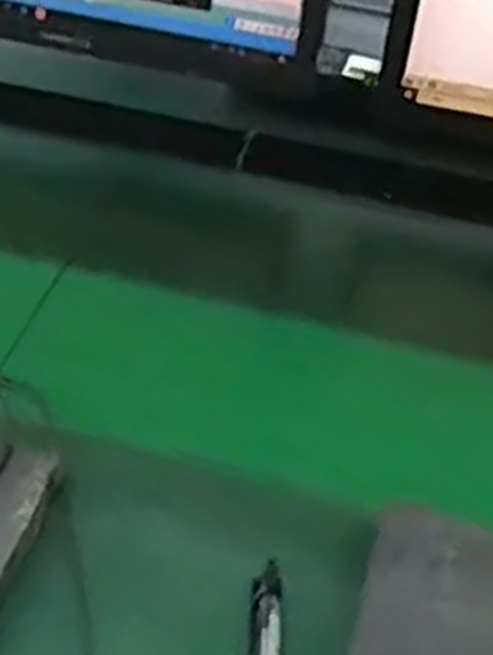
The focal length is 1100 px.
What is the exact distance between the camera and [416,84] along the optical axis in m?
0.740

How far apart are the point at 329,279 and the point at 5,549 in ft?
1.421

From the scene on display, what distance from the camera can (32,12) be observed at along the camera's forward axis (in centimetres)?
76.5

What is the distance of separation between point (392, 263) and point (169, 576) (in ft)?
1.341

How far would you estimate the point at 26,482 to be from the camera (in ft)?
1.679

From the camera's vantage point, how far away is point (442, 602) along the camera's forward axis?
0.489 meters

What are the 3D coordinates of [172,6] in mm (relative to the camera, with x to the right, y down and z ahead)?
(-51, -220, 743)

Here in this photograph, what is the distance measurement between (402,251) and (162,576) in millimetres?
413

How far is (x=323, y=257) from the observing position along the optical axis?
33.58 inches

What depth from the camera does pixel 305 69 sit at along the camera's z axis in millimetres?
768

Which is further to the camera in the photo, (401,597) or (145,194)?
(145,194)

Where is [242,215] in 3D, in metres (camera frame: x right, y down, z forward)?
(-0.003, -0.086, 0.838)

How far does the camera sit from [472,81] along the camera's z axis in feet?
2.393

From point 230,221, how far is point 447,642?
0.434 meters

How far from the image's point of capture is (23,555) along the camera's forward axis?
1.610 ft

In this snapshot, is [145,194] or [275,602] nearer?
[275,602]

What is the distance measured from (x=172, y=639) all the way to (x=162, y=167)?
1.380 feet

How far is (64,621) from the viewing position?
48.6 cm

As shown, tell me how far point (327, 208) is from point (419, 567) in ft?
1.291

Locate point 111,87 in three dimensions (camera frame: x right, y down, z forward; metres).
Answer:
(-0.123, -0.219, 0.990)
